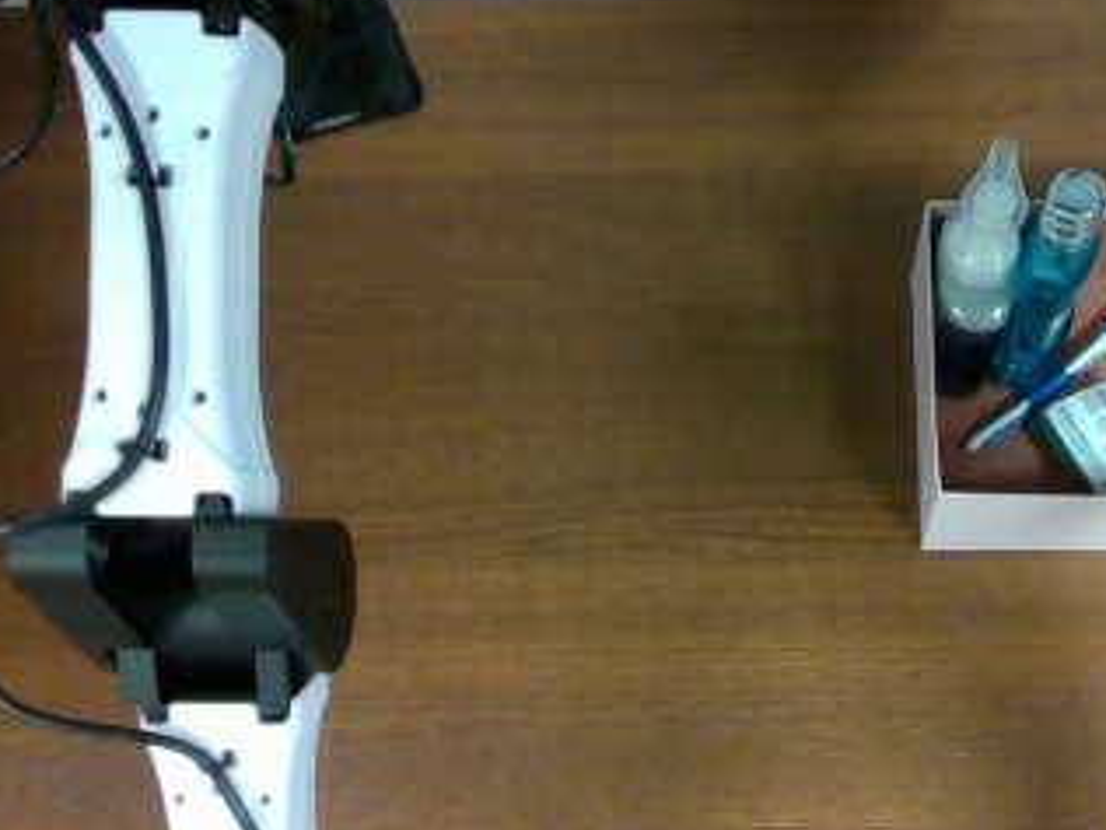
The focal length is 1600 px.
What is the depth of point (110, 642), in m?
0.601
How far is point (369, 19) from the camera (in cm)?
78.2
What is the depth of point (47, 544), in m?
0.552
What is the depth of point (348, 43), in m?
0.752
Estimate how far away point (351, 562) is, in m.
0.660
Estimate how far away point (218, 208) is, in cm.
56.3
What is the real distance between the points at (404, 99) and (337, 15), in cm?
4.9
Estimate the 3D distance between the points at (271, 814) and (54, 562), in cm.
14.5
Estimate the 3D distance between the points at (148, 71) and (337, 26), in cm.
20.4
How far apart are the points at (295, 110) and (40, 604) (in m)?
0.271
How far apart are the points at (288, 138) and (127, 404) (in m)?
0.238
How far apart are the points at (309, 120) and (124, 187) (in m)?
0.196
